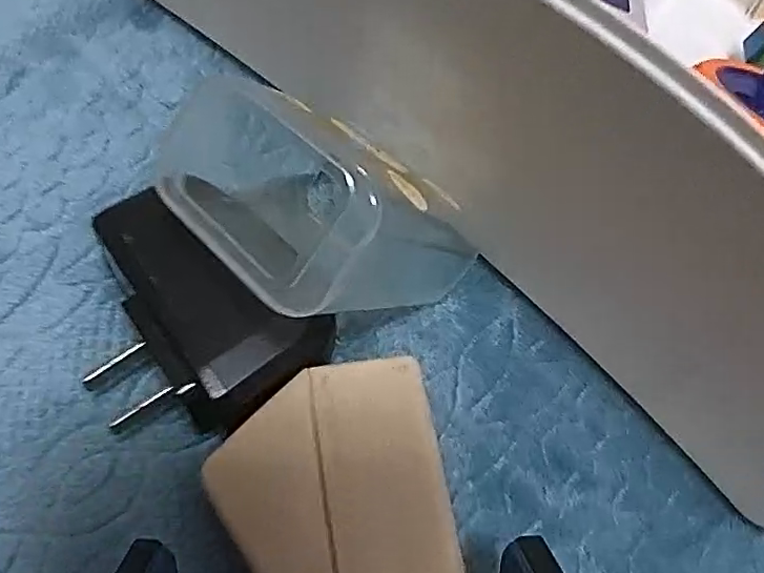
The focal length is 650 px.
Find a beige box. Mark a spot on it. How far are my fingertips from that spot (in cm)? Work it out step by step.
Where the fingertips would meet: at (341, 559), depth ≈ 12.9 cm
Beige box: at (346, 535), depth ≈ 10.5 cm
Ahead = object depth - fingertip depth = 10.5 - 12.9 = -2.4 cm
Right of the fingertips ≈ 0.1 cm
Down from the fingertips ≈ -1.1 cm
Total distance = sqrt(ahead^2 + right^2 + down^2) = sqrt((-2.4)^2 + 0.1^2 + (-1.1)^2) = 2.6 cm
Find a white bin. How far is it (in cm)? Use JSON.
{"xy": [592, 185], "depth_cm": 11.4}
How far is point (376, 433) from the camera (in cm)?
11.1
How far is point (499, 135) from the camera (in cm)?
12.5
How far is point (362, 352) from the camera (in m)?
0.147
